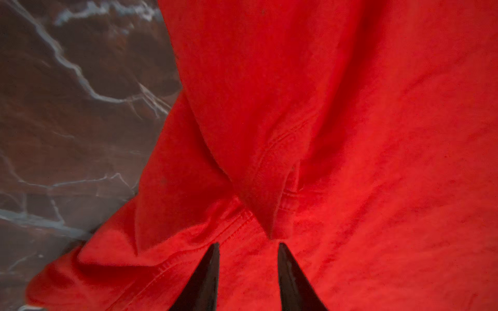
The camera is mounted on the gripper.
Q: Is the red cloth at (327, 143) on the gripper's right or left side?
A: Looks like right.
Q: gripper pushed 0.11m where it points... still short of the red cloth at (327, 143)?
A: No.
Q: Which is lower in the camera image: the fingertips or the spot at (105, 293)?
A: The spot at (105, 293) is lower in the camera image.
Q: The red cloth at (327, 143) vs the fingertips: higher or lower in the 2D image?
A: The red cloth at (327, 143) is higher in the 2D image.
